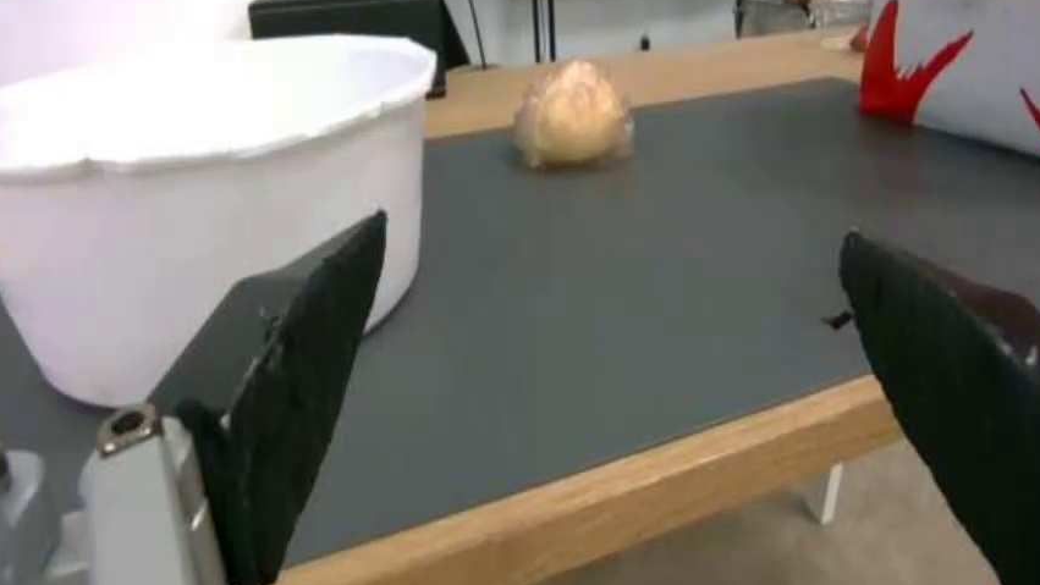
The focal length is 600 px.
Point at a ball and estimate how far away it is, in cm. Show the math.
Position in the image: (573, 112)
Endpoints: (514, 120), (631, 108)
Apparent span = √((631 − 514)² + (120 − 108)²) = 118 px
Physical span ≈ 9.8 cm
Depth = focal length × physical span / apparent span = 600 × 9.8 / 118 = 49.8 cm
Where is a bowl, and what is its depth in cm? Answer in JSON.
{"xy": [199, 187], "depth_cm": 23.0}
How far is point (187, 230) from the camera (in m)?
0.235
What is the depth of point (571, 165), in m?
0.511
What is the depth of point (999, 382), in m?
0.084
